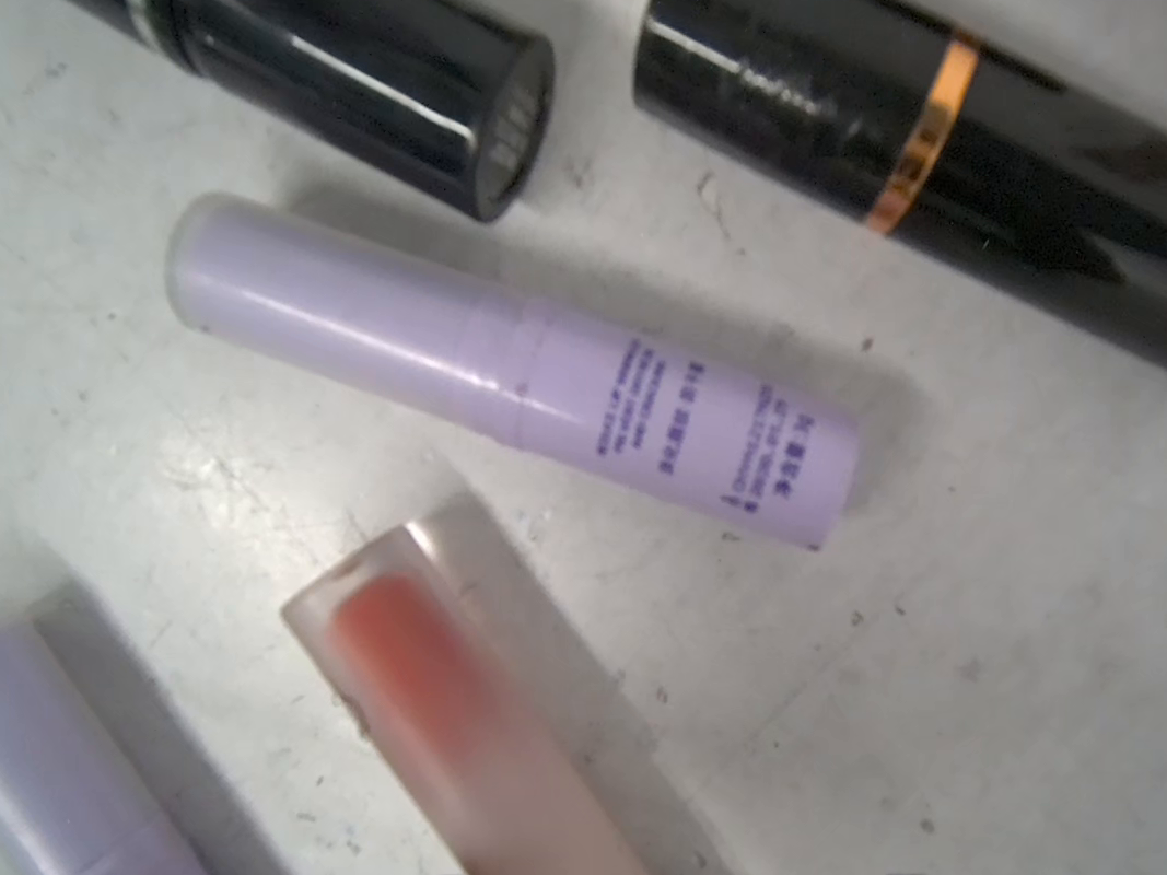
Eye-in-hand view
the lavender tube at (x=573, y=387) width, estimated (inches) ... 0.6
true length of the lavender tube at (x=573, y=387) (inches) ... 3.2
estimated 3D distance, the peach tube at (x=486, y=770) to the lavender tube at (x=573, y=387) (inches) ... 1.8
